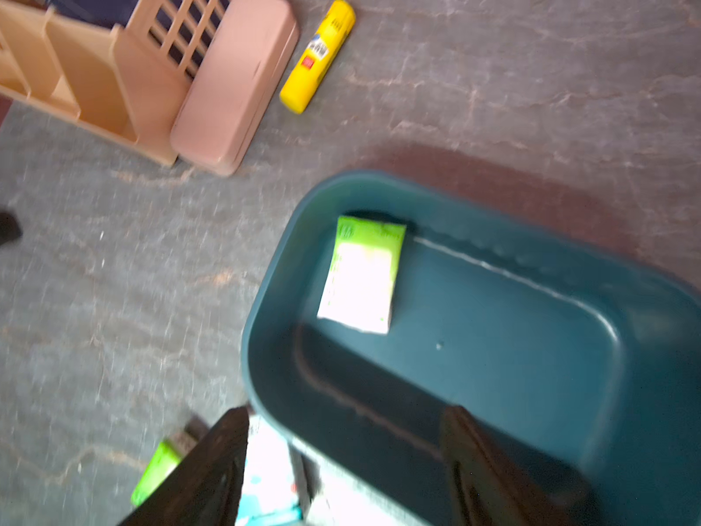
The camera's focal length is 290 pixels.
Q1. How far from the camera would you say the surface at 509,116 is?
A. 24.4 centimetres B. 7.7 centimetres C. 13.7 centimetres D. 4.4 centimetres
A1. A.

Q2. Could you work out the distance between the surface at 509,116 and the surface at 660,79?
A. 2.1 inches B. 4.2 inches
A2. B.

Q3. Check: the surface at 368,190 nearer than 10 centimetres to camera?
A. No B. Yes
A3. A.

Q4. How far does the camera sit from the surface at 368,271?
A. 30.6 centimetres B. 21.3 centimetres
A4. B.

